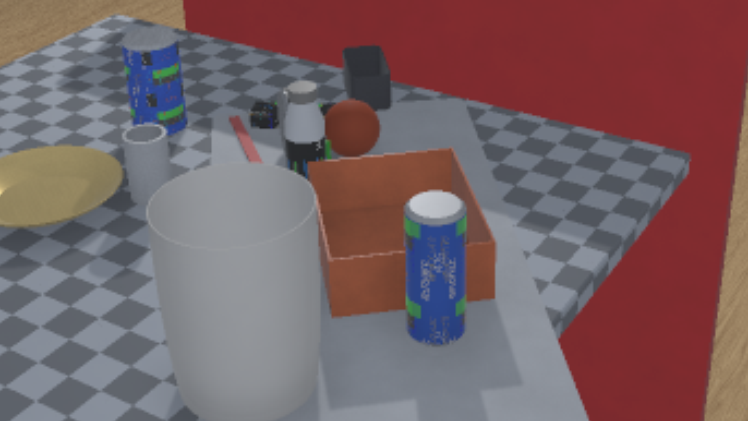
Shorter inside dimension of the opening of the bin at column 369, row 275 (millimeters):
150 mm
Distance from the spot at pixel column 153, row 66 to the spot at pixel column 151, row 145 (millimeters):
154 mm
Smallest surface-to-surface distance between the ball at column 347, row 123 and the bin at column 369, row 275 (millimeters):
90 mm
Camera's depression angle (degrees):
31 degrees
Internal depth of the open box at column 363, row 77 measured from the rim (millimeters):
46 mm
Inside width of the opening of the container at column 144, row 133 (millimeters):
39 mm
